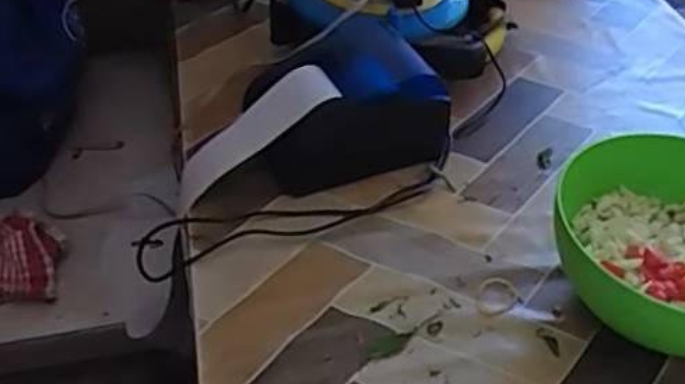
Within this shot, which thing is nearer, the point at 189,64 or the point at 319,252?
the point at 319,252

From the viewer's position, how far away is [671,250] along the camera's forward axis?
1.796 ft

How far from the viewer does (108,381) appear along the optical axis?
0.832 meters

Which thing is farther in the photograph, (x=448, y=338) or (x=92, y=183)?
(x=92, y=183)

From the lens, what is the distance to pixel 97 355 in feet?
2.614

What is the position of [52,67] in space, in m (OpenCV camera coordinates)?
(-0.344, -0.148, 0.957)

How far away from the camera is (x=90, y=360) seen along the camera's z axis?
80.5 cm

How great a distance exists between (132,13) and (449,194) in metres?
0.515

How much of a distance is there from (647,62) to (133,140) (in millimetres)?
626

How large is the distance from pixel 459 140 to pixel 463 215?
102 millimetres

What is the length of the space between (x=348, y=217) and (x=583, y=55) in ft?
1.250

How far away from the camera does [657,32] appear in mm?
897

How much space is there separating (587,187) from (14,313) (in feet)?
1.874

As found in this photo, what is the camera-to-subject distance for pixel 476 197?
67.9 cm

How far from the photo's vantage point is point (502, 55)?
2.634 feet

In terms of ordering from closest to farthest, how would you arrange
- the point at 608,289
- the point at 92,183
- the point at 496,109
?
the point at 608,289 → the point at 496,109 → the point at 92,183

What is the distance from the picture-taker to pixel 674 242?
554 mm

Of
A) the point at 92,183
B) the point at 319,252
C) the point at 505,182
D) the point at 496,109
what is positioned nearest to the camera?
the point at 319,252

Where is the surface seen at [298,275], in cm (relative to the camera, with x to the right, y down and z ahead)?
(-3.3, 6.4, 60.0)

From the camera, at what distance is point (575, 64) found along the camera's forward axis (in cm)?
84.8

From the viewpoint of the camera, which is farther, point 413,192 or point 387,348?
point 413,192

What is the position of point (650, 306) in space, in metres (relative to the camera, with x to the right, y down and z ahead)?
(0.198, 0.074, 0.493)

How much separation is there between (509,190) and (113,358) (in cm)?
42.9
